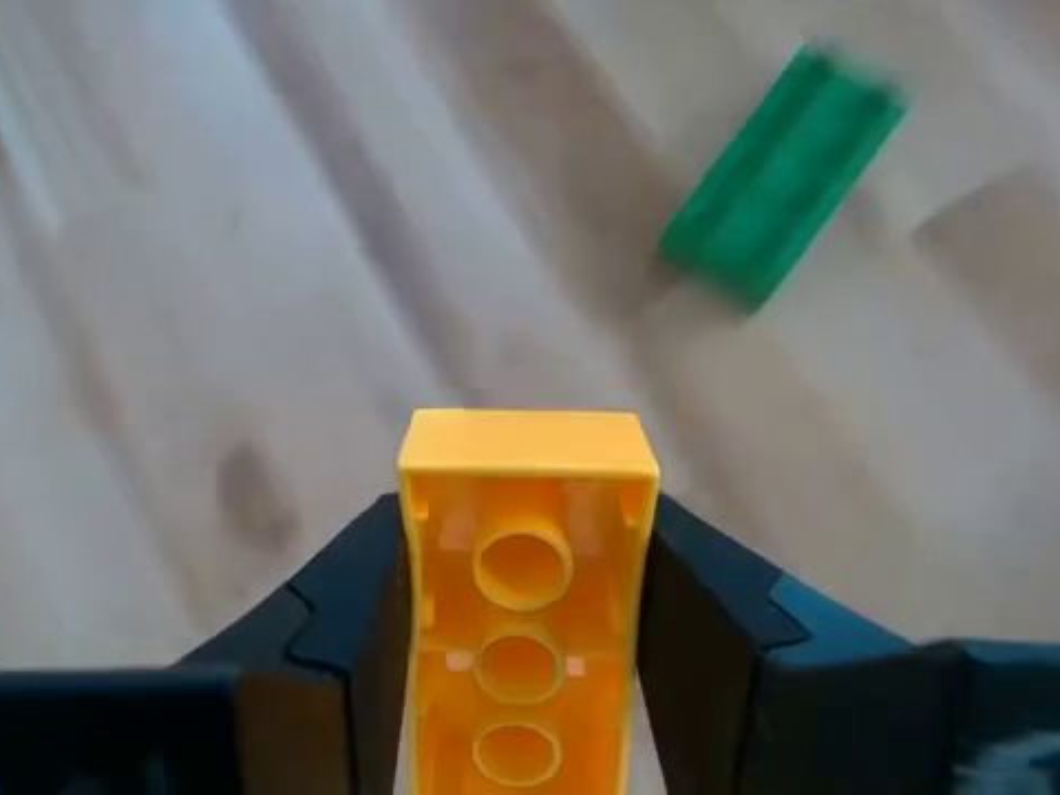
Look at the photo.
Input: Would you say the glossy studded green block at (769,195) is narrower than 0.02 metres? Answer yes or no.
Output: No
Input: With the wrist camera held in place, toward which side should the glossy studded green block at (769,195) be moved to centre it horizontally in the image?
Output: left
